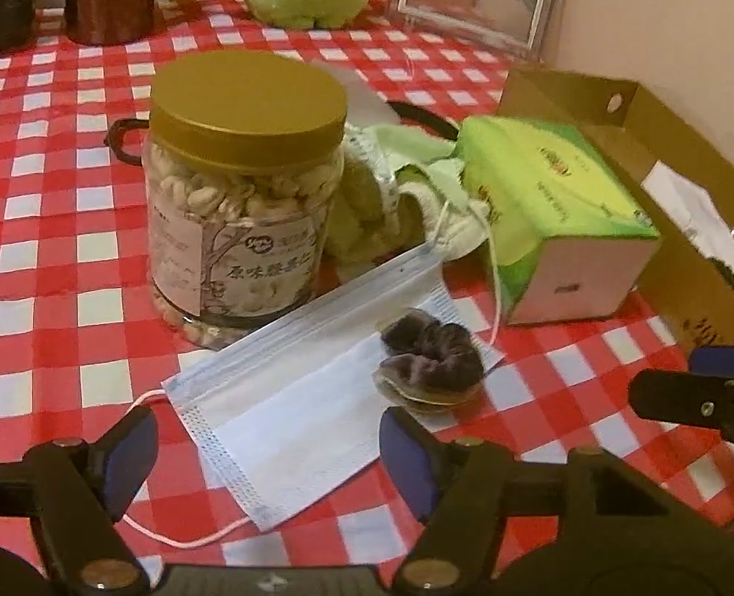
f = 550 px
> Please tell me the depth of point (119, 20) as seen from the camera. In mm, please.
Roughly 524 mm
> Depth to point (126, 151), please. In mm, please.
Roughly 406 mm
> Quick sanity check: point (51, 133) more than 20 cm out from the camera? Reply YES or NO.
YES
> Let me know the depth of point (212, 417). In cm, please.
Roughly 26.3 cm
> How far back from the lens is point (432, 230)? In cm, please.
Roughly 32.7 cm
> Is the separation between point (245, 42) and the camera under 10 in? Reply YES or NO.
NO
